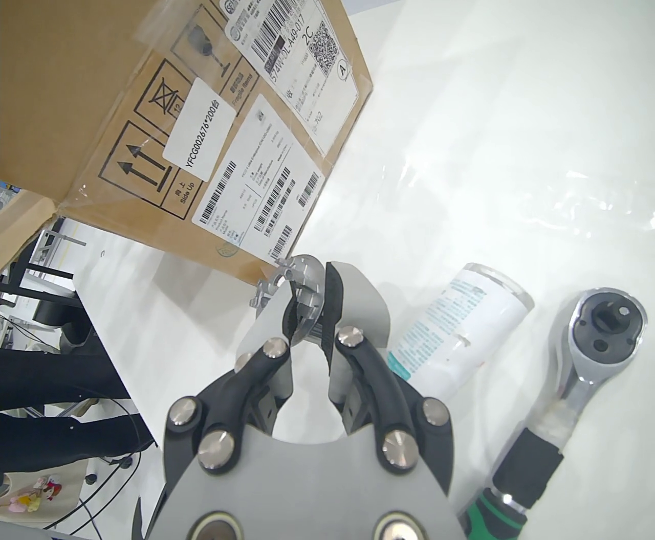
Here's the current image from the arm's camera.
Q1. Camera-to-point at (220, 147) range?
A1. 16 centimetres.

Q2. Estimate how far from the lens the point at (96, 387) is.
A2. 77 centimetres.

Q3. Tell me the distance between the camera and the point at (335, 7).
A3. 18 centimetres.

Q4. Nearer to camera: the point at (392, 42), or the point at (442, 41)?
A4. The point at (442, 41).

